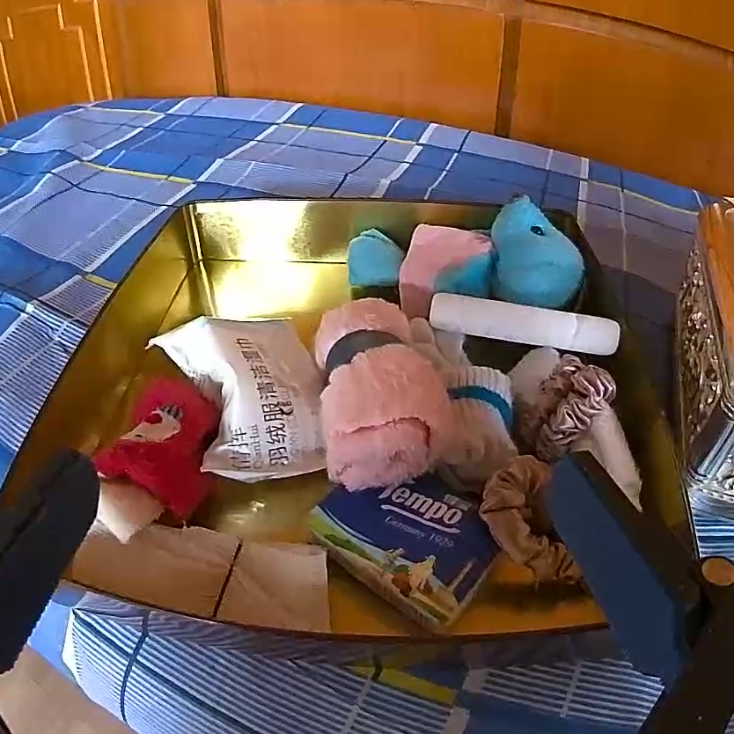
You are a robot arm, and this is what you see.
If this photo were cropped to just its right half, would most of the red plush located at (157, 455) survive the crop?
no

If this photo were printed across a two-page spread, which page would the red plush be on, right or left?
left

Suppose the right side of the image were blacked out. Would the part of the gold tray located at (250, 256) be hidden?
no

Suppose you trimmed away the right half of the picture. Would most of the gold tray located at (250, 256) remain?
yes

